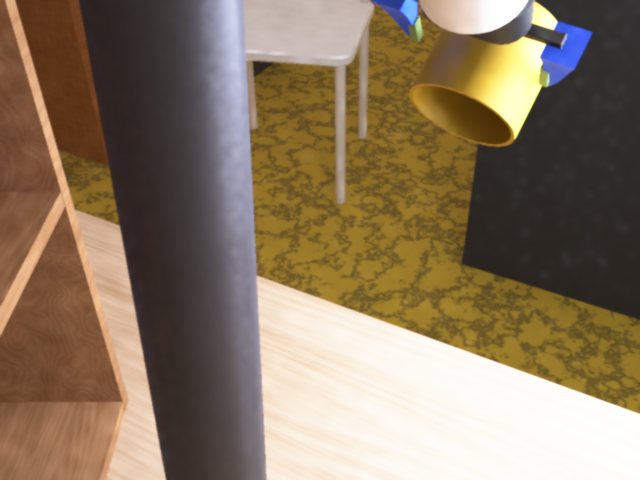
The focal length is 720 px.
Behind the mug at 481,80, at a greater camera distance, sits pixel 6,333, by 15.4 cm.
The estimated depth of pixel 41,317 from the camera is 64.4 cm.
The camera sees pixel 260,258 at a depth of 192.2 cm.
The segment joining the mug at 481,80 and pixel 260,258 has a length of 145.4 cm.
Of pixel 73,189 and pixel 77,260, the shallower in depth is pixel 77,260.
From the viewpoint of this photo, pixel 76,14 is 200.6 cm away.
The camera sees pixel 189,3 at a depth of 21.3 cm.
